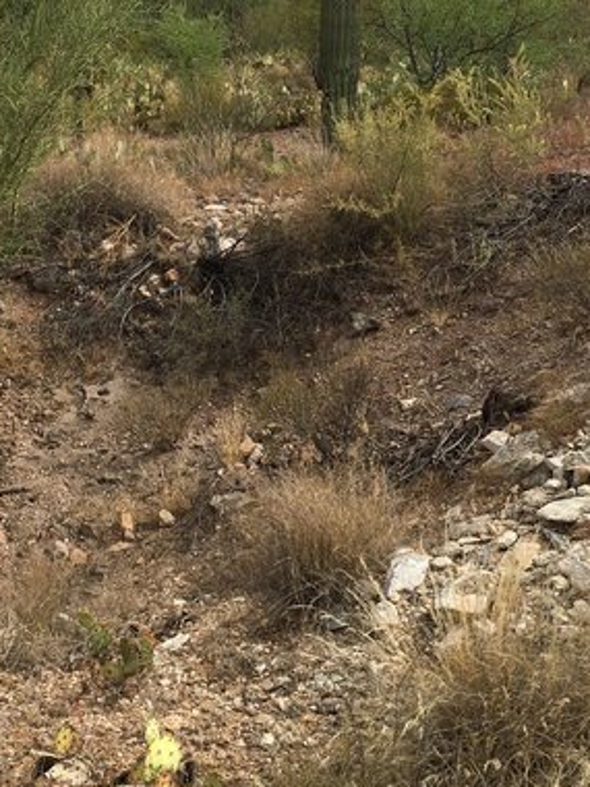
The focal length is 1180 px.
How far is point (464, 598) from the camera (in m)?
4.121
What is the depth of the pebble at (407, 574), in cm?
453.9
